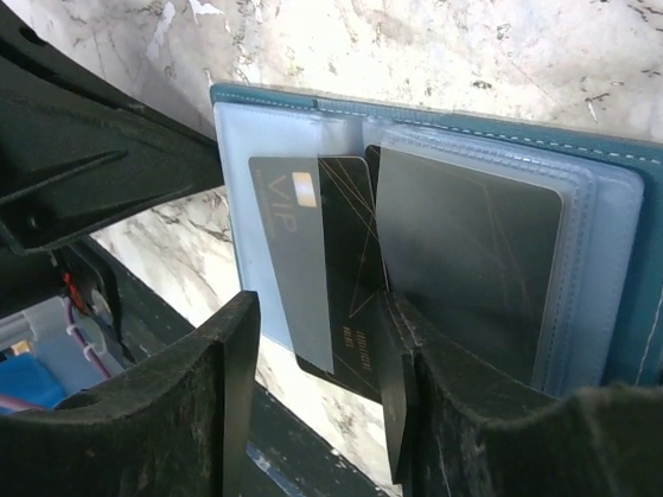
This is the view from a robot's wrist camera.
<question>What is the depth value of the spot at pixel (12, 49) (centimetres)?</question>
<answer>17.3 centimetres.</answer>
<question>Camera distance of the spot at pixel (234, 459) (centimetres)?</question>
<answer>11.3 centimetres.</answer>
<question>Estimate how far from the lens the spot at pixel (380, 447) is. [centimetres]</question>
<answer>20.8 centimetres.</answer>
